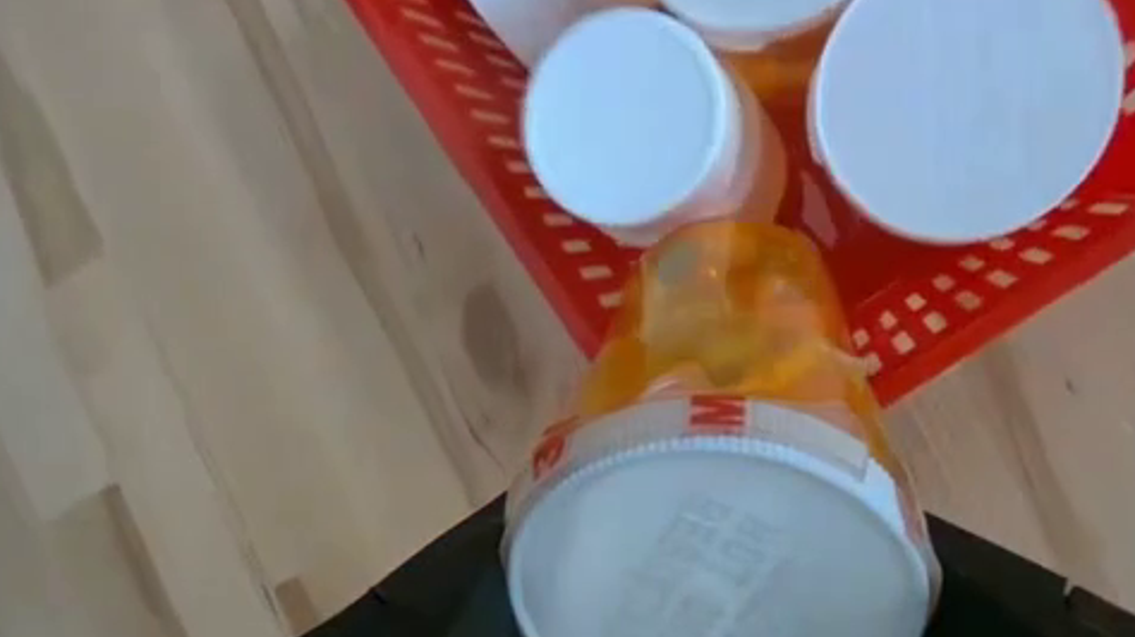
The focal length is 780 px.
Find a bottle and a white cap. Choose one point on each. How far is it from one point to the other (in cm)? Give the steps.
Bottle: pixel (654, 147), depth: about 13.1 cm
White cap: pixel (968, 82), depth: about 11.9 cm
Difference across the image: about 4.8 cm
Depth difference = 13.1 - 11.9 = 1.2 cm
Straight-line distance = sqrt(difference across the image^2 + depth difference^2) = sqrt(4.8^2 + 1.2^2) = 4.9 cm
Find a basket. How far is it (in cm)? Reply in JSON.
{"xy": [937, 300], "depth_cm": 13.9}
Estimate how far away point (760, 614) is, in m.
0.081
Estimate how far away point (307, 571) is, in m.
0.252
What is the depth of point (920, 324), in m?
0.139
